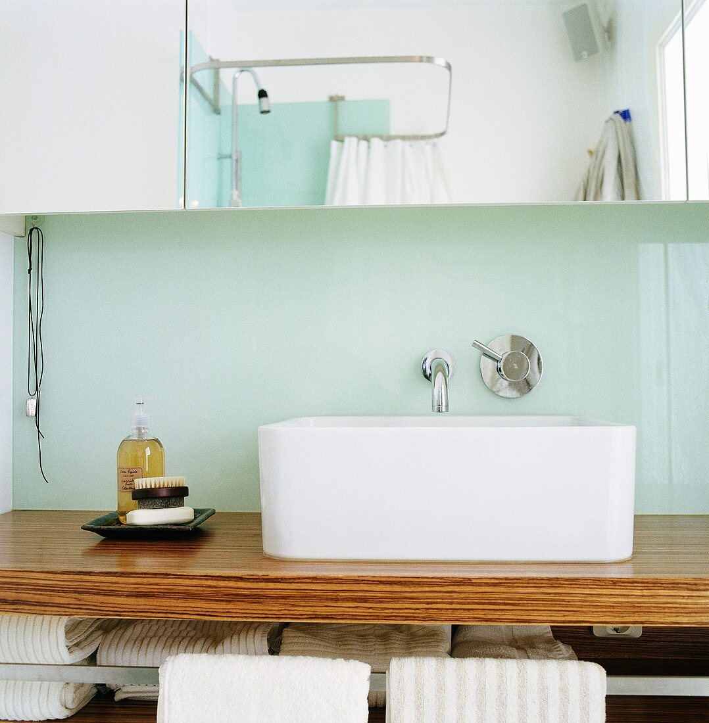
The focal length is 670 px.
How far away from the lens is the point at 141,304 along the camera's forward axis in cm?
140

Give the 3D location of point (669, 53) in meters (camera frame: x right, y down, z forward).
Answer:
(0.53, -0.52, 1.14)

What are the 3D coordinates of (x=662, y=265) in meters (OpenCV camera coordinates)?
(0.61, -0.19, 1.33)

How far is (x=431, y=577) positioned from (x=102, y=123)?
0.96 m

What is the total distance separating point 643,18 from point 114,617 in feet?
4.08

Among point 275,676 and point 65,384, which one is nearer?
point 275,676

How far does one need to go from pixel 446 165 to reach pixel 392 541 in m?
0.64

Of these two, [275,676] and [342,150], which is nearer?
[275,676]

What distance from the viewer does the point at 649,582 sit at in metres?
0.85

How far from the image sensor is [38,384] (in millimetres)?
1402

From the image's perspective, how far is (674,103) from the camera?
1.14 metres

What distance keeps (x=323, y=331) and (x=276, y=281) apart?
142mm

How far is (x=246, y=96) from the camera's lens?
120cm

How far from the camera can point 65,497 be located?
4.58ft

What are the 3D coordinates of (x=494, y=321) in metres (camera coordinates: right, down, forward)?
(0.28, -0.08, 1.35)

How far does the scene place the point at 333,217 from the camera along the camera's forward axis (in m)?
1.38

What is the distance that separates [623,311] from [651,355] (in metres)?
0.10

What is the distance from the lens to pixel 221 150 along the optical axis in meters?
1.20

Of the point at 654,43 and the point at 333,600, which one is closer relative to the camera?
the point at 333,600

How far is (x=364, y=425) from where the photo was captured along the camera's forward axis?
4.34ft

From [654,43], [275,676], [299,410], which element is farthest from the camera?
[299,410]

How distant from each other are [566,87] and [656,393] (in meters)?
0.60

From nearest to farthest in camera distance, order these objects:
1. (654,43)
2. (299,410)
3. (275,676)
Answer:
1. (275,676)
2. (654,43)
3. (299,410)
